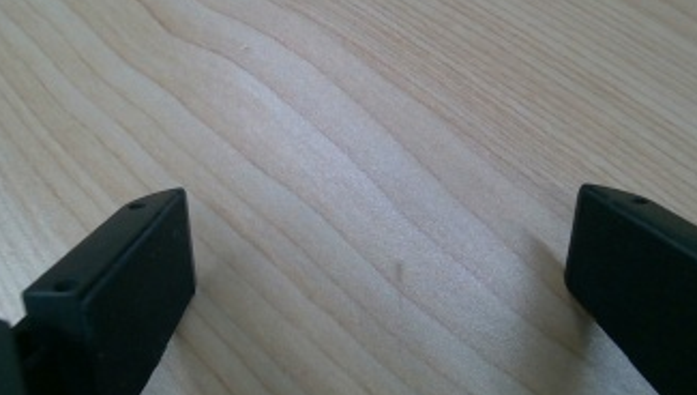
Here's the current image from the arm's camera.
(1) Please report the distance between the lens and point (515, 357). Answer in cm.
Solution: Estimated at 9.7 centimetres.
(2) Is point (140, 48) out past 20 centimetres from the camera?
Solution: No
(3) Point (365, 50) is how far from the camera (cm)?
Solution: I'd estimate 13.3 centimetres.
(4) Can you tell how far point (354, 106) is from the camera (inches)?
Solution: Looks like 4.9 inches.
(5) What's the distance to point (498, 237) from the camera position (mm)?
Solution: 109 millimetres or so.
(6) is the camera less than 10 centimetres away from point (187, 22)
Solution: No
